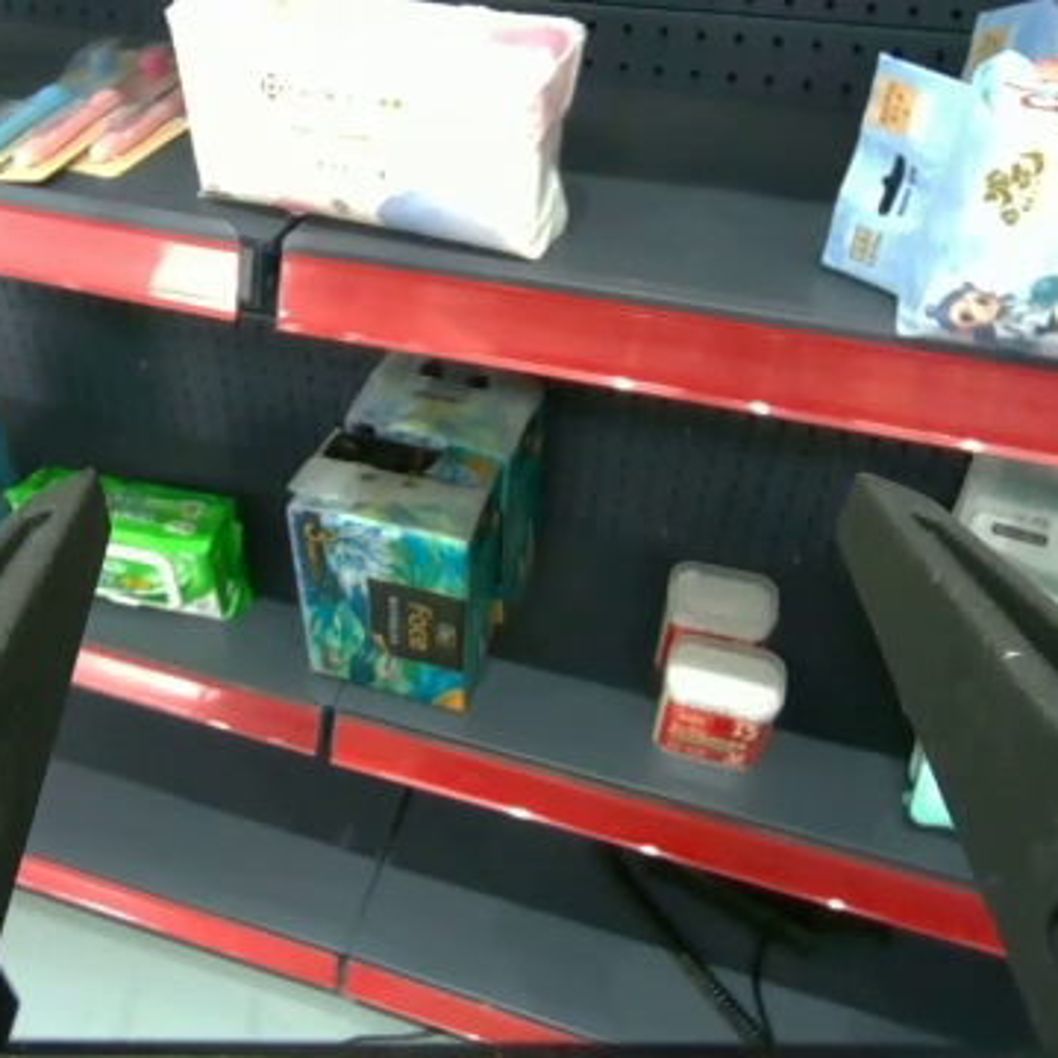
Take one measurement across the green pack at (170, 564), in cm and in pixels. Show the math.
True span ≈ 9.4 cm
Edges: (164, 607), (182, 491)
Span in pixels = √((182 - 164)² + (607 - 491)²) = 117 px
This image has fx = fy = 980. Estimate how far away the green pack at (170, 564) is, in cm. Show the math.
Distance from the camera = focal length · true span / span in pixels = 980 · 9.4 / 117 = 78.7 cm
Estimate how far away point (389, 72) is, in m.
0.444
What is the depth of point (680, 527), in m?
0.791
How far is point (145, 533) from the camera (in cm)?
75.5
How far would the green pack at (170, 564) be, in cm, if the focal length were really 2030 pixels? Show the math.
Distance from the camera = focal length · true span / span in pixels = 2030 · 9.4 / 117 = 163.1 cm
